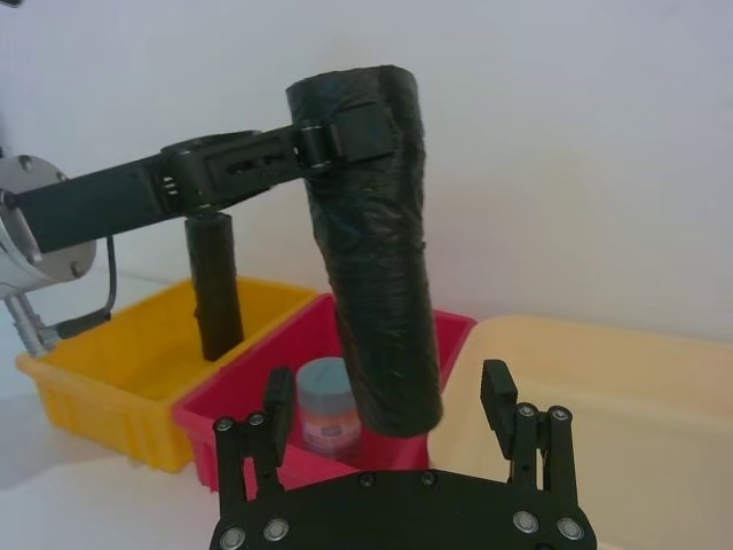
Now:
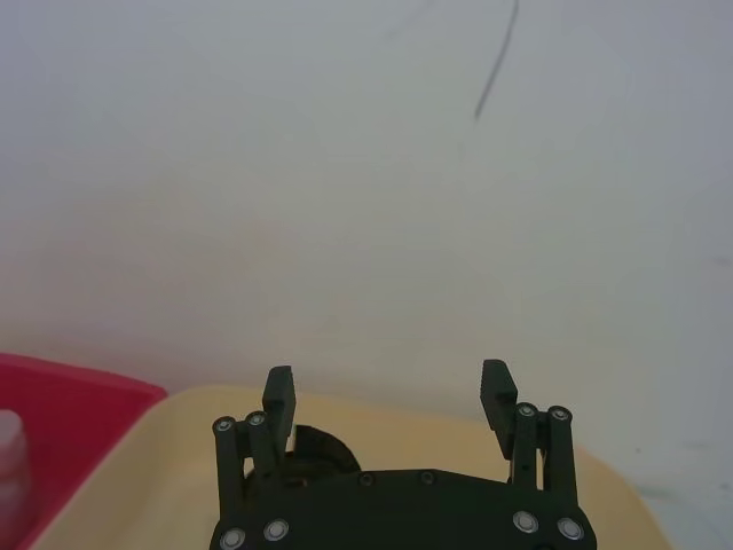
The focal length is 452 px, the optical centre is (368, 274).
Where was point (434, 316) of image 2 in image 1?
[708, 277]
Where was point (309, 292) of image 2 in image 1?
[586, 260]
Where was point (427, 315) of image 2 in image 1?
[701, 276]
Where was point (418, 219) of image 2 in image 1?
[694, 190]
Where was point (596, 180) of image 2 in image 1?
out of view
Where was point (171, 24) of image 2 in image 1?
[488, 65]
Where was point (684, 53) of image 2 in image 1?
out of view
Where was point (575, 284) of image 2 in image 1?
out of view
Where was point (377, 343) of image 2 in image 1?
[648, 302]
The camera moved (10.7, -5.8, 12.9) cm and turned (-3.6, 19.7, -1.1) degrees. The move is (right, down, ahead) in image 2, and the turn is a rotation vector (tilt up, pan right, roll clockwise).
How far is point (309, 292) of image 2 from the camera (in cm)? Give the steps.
Match in image 1: (586, 260)
Lens distortion: small
With the camera's turn undone = (586, 260) rotated by (3.6, -19.7, 1.1) degrees = (417, 236)
Shift in x = 417 - 309 = 108 px
Pixels from centre = 417 - 368 = 49 px
Depth = (focal length * move right - pixels from centre * move ahead) / shift = (452 * 10.7 - 49 * 12.9) / 108 = (4836.4 - 632.1) / 108 = 4204.3 / 108 = 38.9 cm
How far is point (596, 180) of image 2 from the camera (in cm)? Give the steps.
Match in image 1: out of view, so can't triangulate
Depth ~ 31.9 cm
